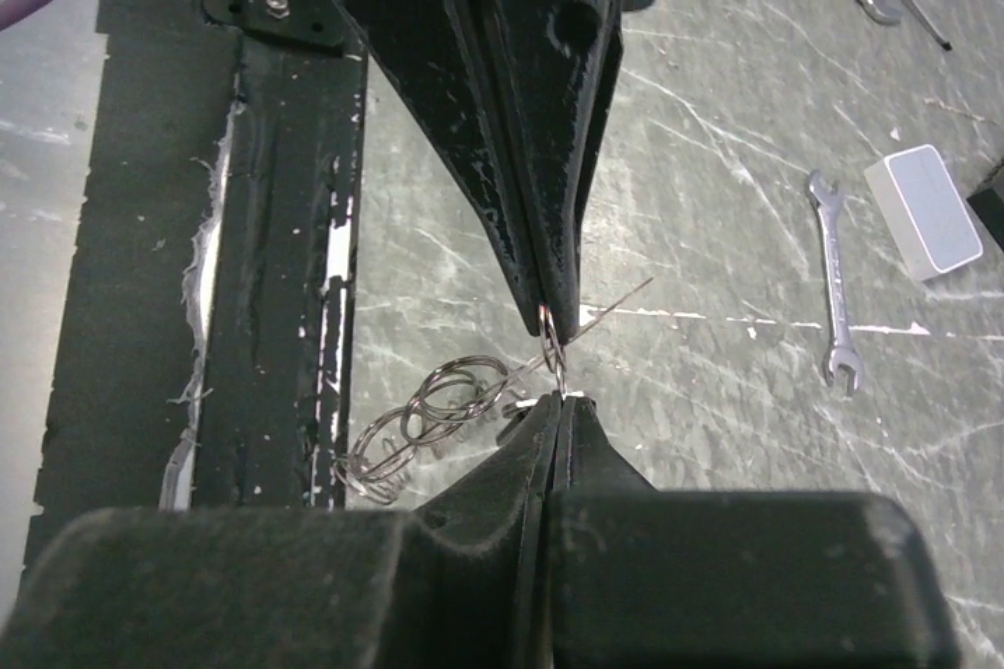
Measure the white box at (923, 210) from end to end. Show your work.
Physical span ≈ 10.2 cm
Endpoints: (897, 153), (951, 268)
Span in pixels = √((951 − 897)² + (268 − 153)²) = 127 px
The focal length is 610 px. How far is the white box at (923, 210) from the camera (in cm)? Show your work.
Distance from the camera = focal length × physical span ÷ span in pixels = 610 × 10.2 ÷ 127 = 49.0 cm
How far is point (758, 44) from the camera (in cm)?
48.7
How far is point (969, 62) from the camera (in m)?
0.601
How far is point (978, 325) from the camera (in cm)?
51.0
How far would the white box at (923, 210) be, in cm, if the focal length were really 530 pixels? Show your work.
Distance from the camera = focal length × physical span ÷ span in pixels = 530 × 10.2 ÷ 127 = 42.6 cm
